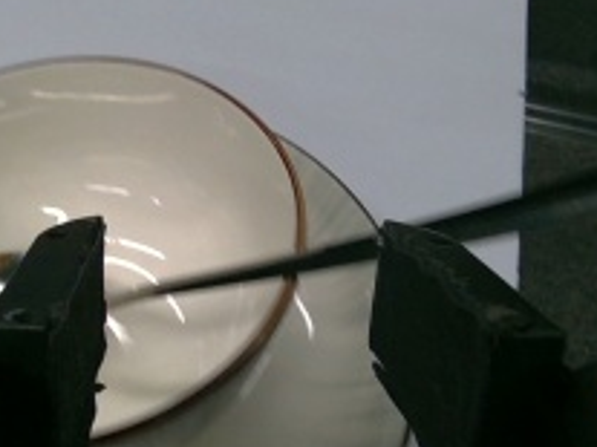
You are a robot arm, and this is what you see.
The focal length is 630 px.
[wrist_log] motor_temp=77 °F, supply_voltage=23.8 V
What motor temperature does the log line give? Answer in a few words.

77 °F

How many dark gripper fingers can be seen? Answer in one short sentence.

There are two dark gripper fingers.

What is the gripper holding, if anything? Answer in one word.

Nothing

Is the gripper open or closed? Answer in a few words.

It is open.

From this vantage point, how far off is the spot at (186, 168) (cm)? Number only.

17.8

